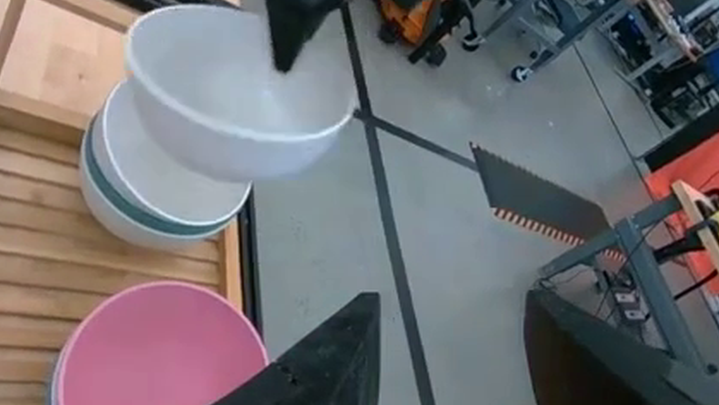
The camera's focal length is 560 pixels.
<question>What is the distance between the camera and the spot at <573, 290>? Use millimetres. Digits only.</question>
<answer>2633</answer>
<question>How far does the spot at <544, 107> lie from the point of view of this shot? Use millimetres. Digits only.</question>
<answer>3892</answer>
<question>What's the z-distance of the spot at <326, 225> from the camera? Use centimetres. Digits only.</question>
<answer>200.2</answer>
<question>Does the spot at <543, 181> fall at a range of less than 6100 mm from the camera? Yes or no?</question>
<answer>Yes</answer>
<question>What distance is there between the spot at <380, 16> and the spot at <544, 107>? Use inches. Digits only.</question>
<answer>60.0</answer>
